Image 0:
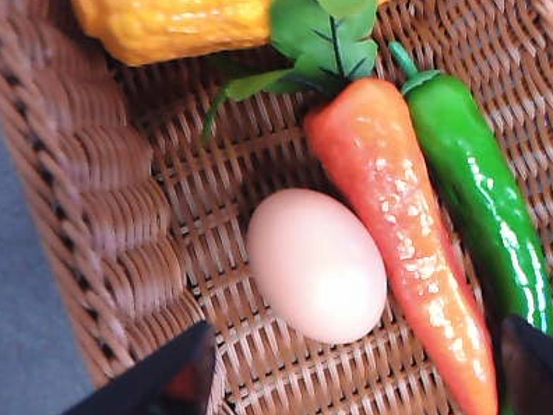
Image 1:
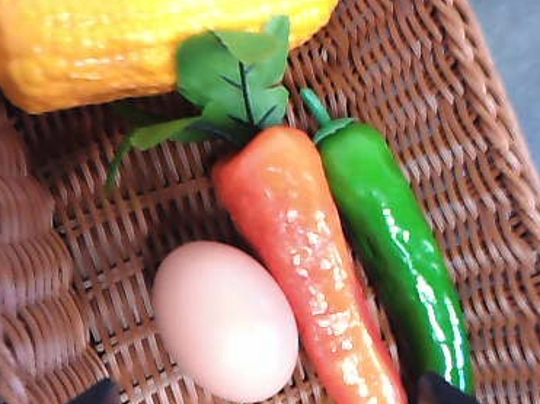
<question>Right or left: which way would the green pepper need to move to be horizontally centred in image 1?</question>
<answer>Left</answer>
